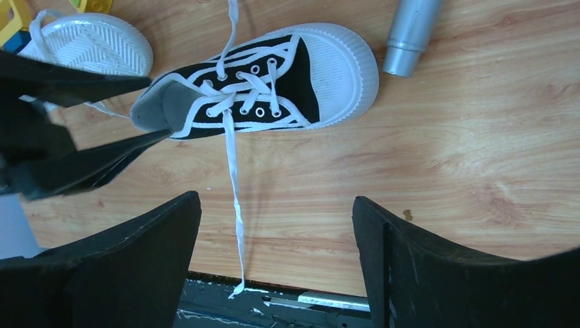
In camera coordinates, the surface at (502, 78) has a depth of 22.2 cm.
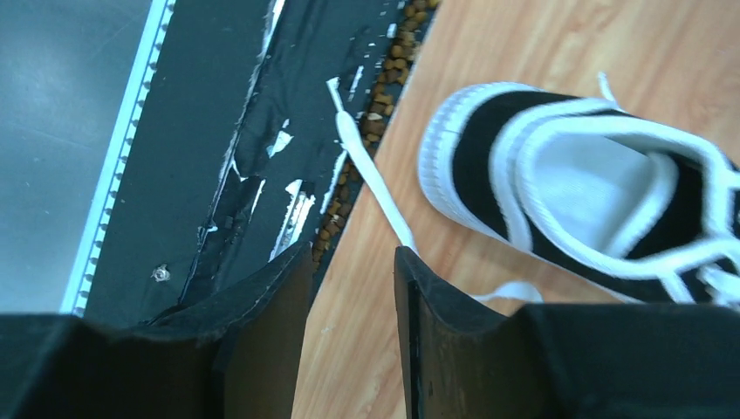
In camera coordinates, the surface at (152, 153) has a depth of 21.2 cm.
